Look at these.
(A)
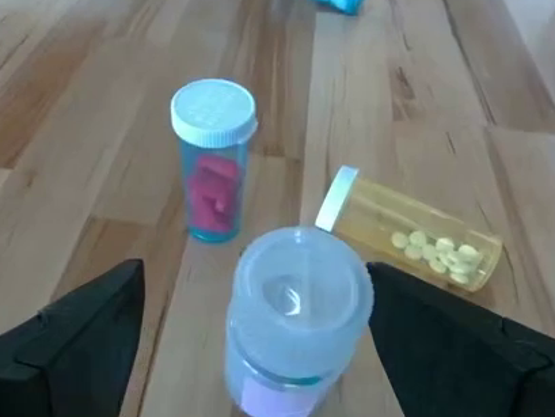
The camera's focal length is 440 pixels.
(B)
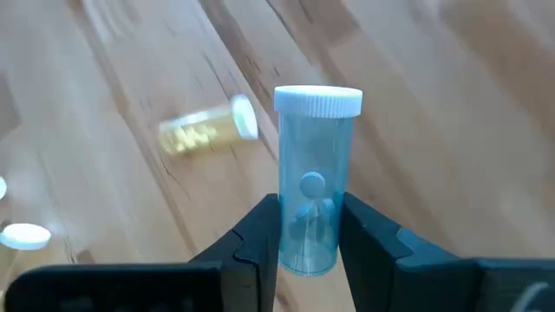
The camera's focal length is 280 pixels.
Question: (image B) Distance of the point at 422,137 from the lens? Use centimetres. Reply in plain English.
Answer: 17.4 cm or so.

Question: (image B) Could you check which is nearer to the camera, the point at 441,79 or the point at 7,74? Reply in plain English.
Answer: The closer one is the point at 441,79.

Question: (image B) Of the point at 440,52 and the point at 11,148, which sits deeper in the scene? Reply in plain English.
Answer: The point at 11,148 is further away.

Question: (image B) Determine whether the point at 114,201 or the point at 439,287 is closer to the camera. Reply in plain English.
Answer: The point at 439,287 is closest.

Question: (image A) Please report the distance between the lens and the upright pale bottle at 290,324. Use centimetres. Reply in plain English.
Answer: Approximately 9.5 cm.

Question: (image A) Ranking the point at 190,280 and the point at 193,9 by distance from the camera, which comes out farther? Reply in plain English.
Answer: The point at 193,9 is further.

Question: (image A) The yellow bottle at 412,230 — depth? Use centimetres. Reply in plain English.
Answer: Its depth is about 17.7 cm.

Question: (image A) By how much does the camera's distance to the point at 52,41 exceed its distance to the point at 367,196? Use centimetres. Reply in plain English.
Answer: 7.8 cm more distance.

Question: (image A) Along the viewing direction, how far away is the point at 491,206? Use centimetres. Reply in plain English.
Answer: It's 20.4 cm away.

